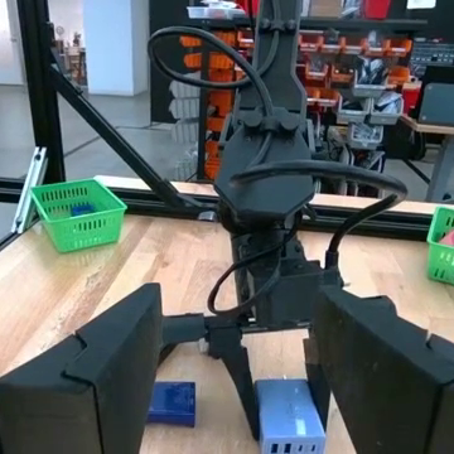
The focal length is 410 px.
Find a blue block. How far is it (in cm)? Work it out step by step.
Position in the image: (293, 433)
Endpoints: (260, 416), (318, 416)
Size in the image = 318 − 260 = 58 px
Actual size ≈ 4.3 cm
Depth = focal length × actual size ÷ size in the image = 410 × 4.3 ÷ 58 = 30.4 cm
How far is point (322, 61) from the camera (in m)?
2.076
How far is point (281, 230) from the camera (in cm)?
31.4
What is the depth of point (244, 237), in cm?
32.4
